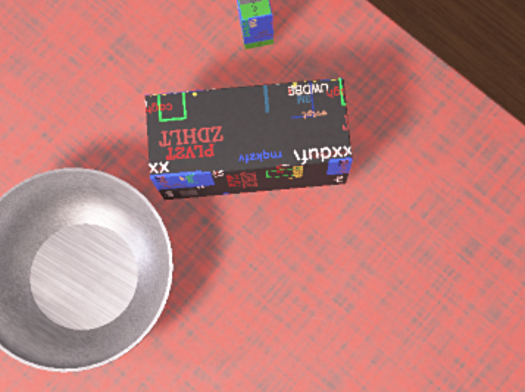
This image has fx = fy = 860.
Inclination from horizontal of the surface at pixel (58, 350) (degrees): 43°
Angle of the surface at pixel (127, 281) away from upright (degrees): 90°
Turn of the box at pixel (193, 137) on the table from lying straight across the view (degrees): 5°
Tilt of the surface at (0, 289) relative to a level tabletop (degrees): 44°
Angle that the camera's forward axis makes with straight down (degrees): 13°
